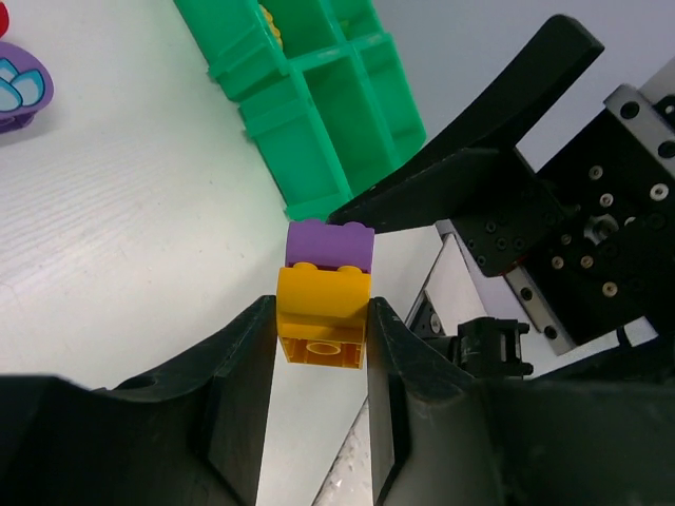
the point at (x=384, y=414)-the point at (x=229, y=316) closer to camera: the point at (x=384, y=414)
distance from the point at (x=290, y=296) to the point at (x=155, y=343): 0.190 m
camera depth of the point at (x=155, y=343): 0.285 m
